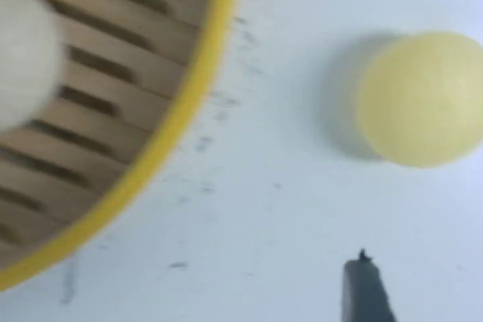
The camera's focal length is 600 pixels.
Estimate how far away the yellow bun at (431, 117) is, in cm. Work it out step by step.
Physical size ≈ 5.2 cm
Opposite edges: (416, 36), (441, 164)
Apparent size = √((441 - 416)² + (164 - 36)²) = 130 px
Depth = focal length × physical size / apparent size = 600 × 5.2 / 130 = 24.0 cm
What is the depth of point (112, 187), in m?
0.232
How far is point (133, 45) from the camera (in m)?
0.248
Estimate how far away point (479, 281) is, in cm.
26.9
